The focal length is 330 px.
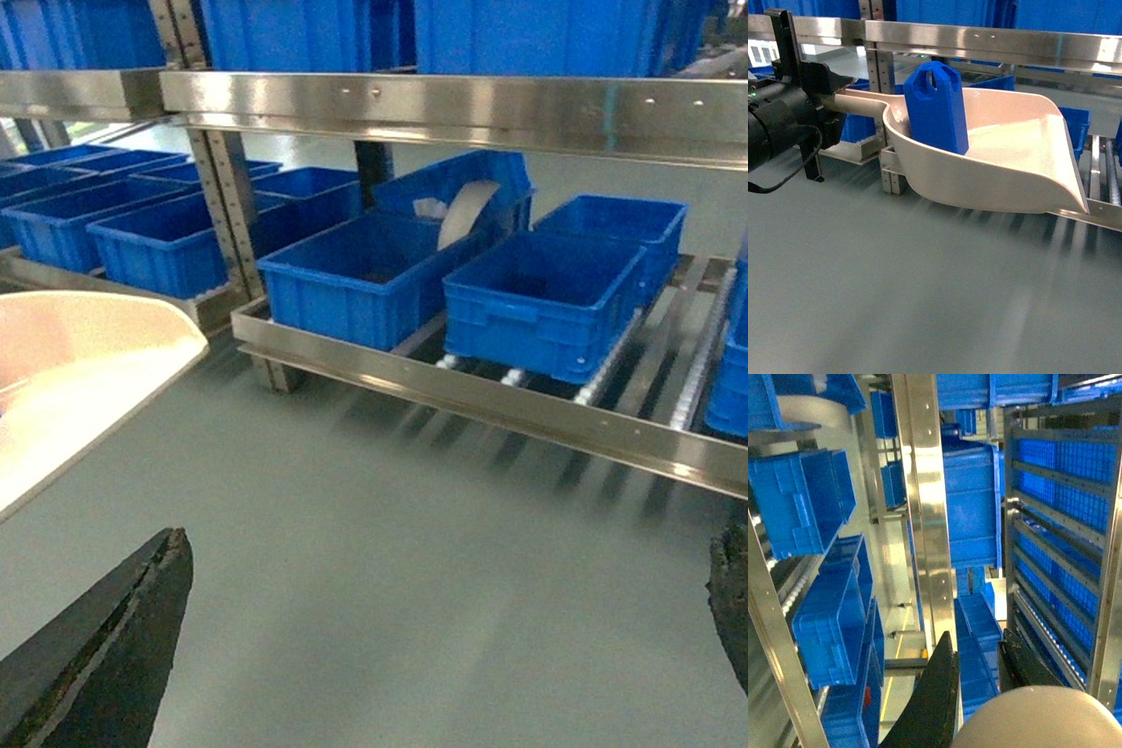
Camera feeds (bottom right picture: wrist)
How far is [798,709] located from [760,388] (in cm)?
95.1

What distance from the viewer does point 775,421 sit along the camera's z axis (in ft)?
2.658

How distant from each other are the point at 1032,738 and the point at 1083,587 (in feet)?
4.331

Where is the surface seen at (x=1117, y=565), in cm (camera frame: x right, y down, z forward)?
(54.0, 1.4, 94.3)

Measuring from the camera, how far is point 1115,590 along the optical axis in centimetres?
97.4

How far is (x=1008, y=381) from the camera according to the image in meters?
0.850

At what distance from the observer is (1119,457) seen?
0.827m

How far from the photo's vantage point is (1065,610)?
1.450 metres

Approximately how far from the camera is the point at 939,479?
796 millimetres

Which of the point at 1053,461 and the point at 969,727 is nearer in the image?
the point at 969,727

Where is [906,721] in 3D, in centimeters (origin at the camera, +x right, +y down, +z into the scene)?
(-0.6, 3.4, 6.8)

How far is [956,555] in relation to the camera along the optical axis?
1005 mm

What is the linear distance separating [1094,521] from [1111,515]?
0.698 ft

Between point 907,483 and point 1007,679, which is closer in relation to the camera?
point 1007,679

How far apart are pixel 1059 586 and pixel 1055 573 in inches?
3.29

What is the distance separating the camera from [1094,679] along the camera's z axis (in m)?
1.138

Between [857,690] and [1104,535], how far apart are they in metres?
1.211

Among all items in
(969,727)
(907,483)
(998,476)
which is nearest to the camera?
(969,727)

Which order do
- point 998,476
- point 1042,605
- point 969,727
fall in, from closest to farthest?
1. point 969,727
2. point 998,476
3. point 1042,605

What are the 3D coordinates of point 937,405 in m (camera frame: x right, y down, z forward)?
(0.008, -0.377, 0.791)

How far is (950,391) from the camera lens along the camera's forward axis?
0.824 meters

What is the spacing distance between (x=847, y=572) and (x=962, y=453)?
871mm

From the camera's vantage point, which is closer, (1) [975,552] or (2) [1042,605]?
(1) [975,552]
